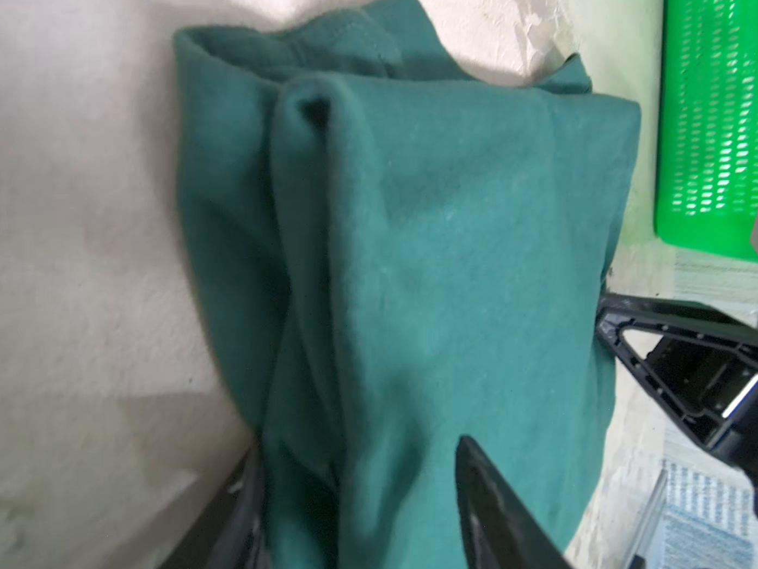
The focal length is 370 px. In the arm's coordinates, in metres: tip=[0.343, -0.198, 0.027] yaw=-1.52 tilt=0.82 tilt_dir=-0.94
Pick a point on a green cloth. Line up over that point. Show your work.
Green cloth: pixel (402, 203)
Where the gripper would land: (362, 456)
Error right in the image ≈ 0.010 m
Error up in the image ≈ 0.061 m
Image right, in the arm's axes = (cos(yaw), sin(yaw)) = (cos(-1.52), sin(-1.52)) = (0.051, -0.999)
Image up, in the arm's axes = (-sin(yaw), cos(yaw)) = (0.999, 0.051)
Move = error right × image right + error up × image up = 0.010 × (0.051, -0.999) + 0.061 × (0.999, 0.051) = (0.061, -0.007) m
New position = tip + move = (0.343, -0.198) + (0.061, -0.007) = (0.404, -0.205) m
Length of the move = √(0.061² + (-0.007)²) = 0.061 m
Lined up before moving (within 0.02 m)? 0.061 ≥ 0.02, so no
